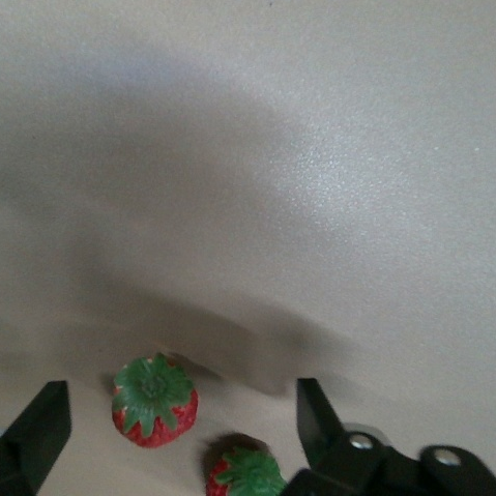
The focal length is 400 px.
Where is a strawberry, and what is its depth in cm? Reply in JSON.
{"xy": [156, 398], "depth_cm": 14.2}
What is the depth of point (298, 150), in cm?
13.9
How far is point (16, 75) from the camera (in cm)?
13.6
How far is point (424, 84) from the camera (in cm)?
13.2
